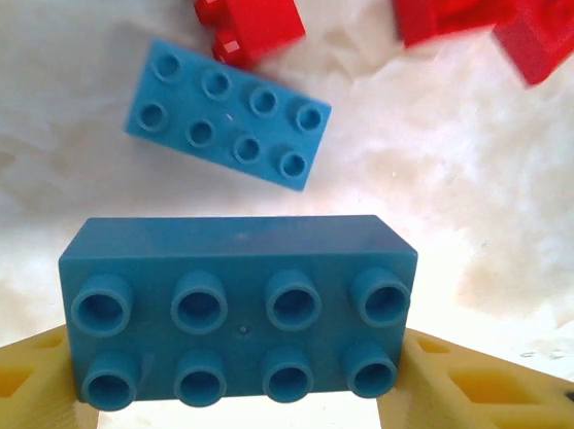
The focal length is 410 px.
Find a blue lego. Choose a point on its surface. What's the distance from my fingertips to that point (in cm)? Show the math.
Where the fingertips would meet: pixel (240, 347), depth ≈ 9.4 cm
Blue lego: pixel (195, 310), depth ≈ 7.3 cm
Ahead = object depth - fingertip depth = 7.3 - 9.4 = -2.1 cm
Right of the fingertips ≈ -0.8 cm
Down from the fingertips ≈ -1.4 cm
Distance = √(ahead² + right² + down²) = √((-2.1)² + (-0.8)² + (-1.4)²) = 2.6 cm
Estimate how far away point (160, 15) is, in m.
0.144
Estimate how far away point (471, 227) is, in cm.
17.2
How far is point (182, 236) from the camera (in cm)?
8.0
